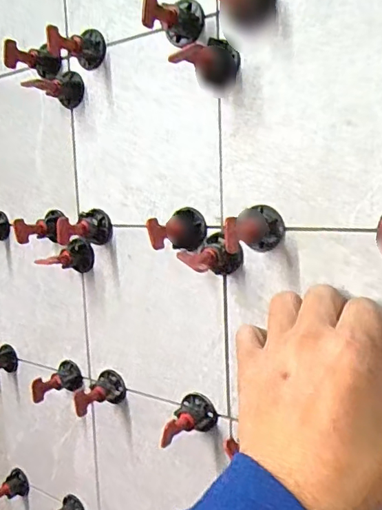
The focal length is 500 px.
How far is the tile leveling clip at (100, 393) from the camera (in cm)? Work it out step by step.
Opposite edges: (73, 402), (125, 383)
True size ≈ 4.9 cm
Size in pixels = √((125 − 73)² + (402 − 383)²) = 55 px
Distance from the camera = focal length × true size / size in pixels = 500 × 4.9 / 55 = 44.5 cm
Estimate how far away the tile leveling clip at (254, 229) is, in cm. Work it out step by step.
Opposite edges: (222, 229), (285, 229)
True size ≈ 4.1 cm
Size in pixels = 285 − 222 = 63 px
Distance from the camera = focal length × true size / size in pixels = 500 × 4.1 / 63 = 32.5 cm
